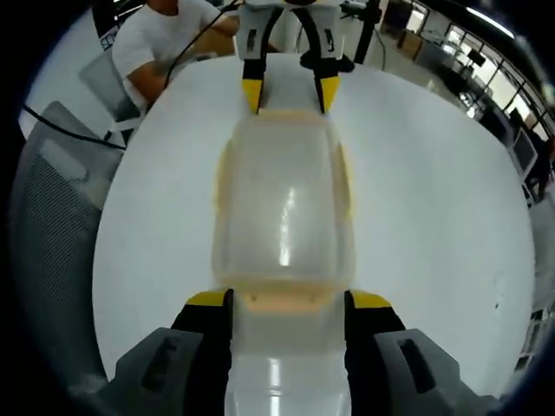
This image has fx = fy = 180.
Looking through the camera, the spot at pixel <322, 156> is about 6.7 inches away.
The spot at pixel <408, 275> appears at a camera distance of 5.2 inches.
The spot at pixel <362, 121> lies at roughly 7.7 inches from the camera.
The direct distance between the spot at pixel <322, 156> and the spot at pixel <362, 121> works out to 3.4 inches.
